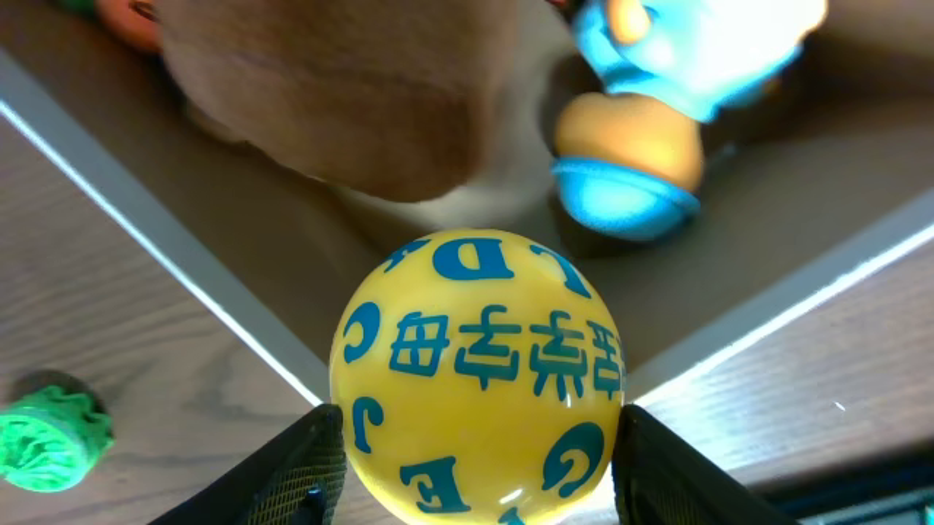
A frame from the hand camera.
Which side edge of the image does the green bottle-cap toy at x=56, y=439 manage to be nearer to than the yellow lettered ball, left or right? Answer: Left
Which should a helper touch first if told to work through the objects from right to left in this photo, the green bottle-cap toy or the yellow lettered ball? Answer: The yellow lettered ball
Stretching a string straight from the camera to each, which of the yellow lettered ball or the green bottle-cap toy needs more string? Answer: The green bottle-cap toy
